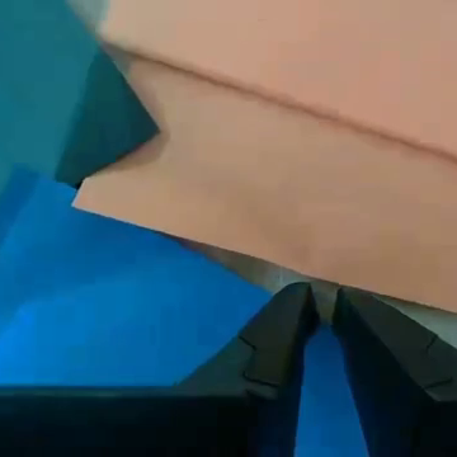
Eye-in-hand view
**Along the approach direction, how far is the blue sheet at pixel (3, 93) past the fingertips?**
1.8 centimeters from the fingertips.

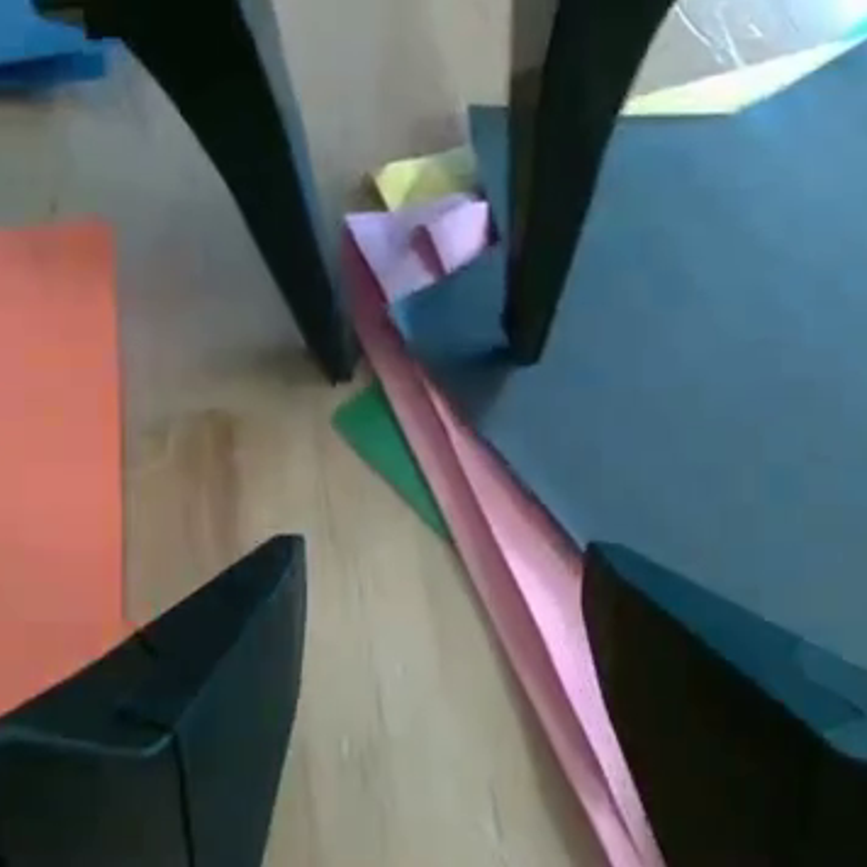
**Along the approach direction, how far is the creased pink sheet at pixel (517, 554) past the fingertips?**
3.4 centimeters from the fingertips.

